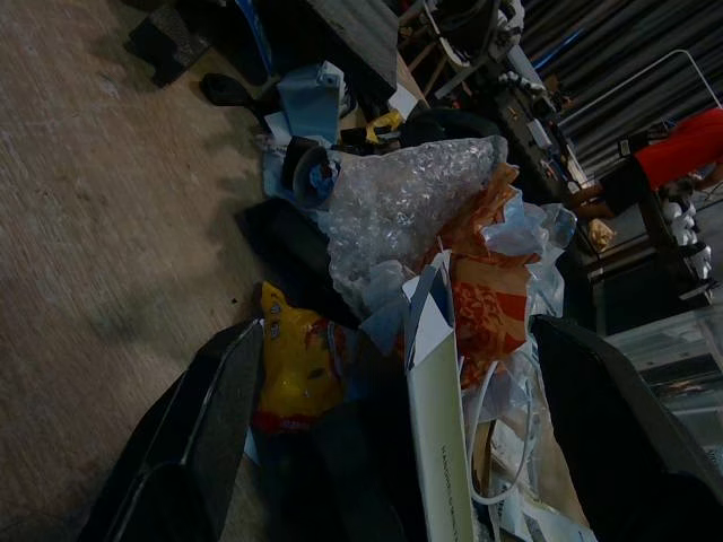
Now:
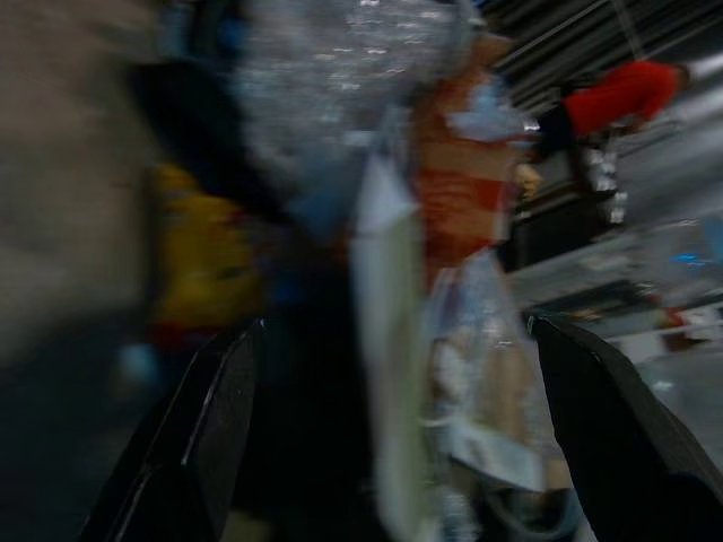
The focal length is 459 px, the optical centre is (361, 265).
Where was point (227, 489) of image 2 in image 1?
on the gripper
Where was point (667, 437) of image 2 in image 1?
on the gripper
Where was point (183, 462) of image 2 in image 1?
on the gripper
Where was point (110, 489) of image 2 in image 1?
on the gripper
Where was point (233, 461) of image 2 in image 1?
on the gripper
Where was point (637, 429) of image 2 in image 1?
on the gripper
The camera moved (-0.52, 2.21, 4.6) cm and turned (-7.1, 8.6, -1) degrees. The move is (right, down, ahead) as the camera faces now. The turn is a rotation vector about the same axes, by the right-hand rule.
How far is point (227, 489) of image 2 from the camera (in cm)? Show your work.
In image 1: it moves with the camera, so can't triangulate
Depth ≈ 8.2 cm
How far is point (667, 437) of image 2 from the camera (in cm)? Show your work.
In image 1: it moves with the camera, so can't triangulate
Depth ≈ 6.8 cm
